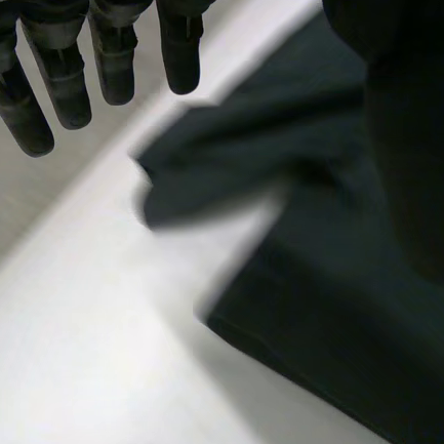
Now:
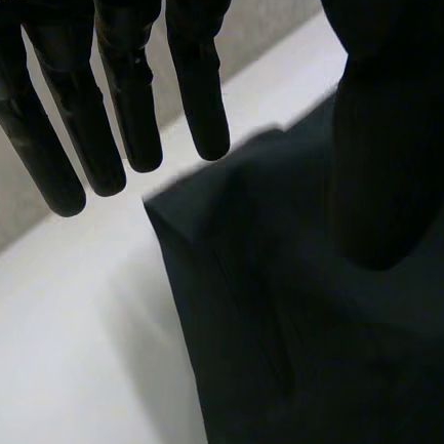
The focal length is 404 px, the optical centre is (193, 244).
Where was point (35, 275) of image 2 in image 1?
[47, 252]
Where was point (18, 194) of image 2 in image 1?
[23, 196]
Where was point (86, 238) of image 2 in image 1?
[77, 221]
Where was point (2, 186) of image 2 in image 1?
[10, 192]
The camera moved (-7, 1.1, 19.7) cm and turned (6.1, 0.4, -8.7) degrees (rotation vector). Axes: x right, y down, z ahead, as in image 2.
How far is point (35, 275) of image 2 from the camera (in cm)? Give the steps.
Match in image 1: (47, 252)
Lens distortion: small
With the camera's turn undone = (47, 252) rotated by (-6.1, -0.4, 8.7) degrees = (40, 273)
Disparity in x = 40 - 35 = 5 px, too small to triangulate
Depth ≈ 43.4 cm
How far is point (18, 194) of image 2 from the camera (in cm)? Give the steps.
Match in image 1: (23, 196)
Lens distortion: small
With the camera's turn undone = (23, 196) rotated by (-6.1, -0.4, 8.7) degrees = (27, 214)
Disparity in y = 214 - 194 = 20 px
Pixels from centre = 214 - 244 = -30 px
Depth = (focal length · move down - pixels from centre · move ahead) / disparity = (404 · 1.1 - (-30) · 19.7) / 20 = (444.4 - (-591)) / 20 = 1035.4 / 20 = 51.8 cm
